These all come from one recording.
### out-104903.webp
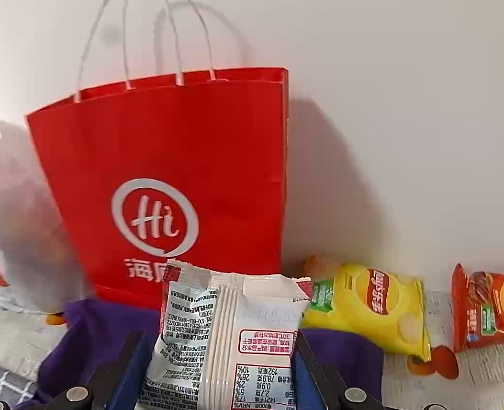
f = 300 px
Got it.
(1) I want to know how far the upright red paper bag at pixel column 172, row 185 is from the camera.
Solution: 23.0 cm
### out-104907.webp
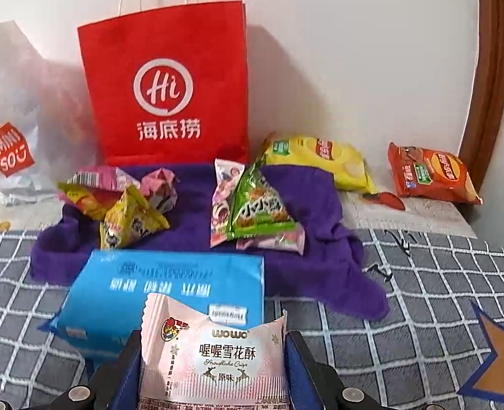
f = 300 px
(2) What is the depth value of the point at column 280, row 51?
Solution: 44.9 cm
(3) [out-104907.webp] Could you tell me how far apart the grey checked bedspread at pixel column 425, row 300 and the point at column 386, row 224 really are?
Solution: 13.8 cm
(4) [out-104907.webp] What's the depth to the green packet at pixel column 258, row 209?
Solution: 30.1 cm
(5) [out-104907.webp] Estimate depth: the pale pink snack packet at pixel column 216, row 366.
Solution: 8.5 cm
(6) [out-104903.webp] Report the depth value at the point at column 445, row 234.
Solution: 34.5 cm
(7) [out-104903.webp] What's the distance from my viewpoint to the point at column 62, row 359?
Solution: 23.8 cm
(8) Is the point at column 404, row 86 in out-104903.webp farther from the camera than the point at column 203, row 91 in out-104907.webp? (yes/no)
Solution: No
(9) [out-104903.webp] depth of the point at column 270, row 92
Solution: 18.0 cm
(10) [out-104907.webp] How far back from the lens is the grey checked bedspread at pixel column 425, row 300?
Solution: 26.6 cm
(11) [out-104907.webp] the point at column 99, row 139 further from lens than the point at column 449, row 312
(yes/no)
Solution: Yes
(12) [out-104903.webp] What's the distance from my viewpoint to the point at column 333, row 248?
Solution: 37.6 cm
